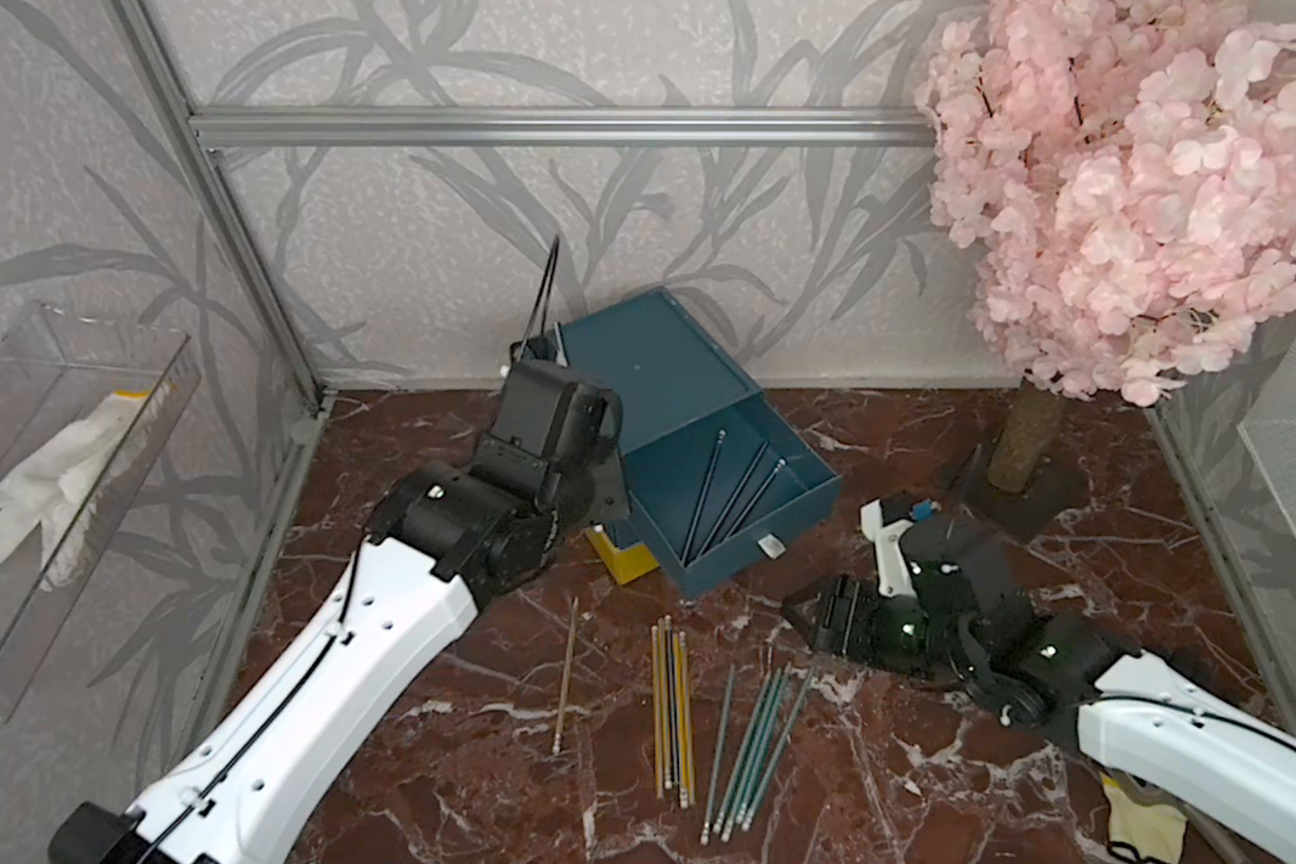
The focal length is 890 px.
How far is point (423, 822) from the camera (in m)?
0.864
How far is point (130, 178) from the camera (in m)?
0.898
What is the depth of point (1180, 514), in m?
1.107
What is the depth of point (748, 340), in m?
1.218
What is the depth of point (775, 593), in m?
1.029
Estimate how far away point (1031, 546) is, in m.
1.070
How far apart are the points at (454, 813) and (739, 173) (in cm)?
74.8
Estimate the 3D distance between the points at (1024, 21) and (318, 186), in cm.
76.7
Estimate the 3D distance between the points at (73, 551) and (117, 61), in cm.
52.0
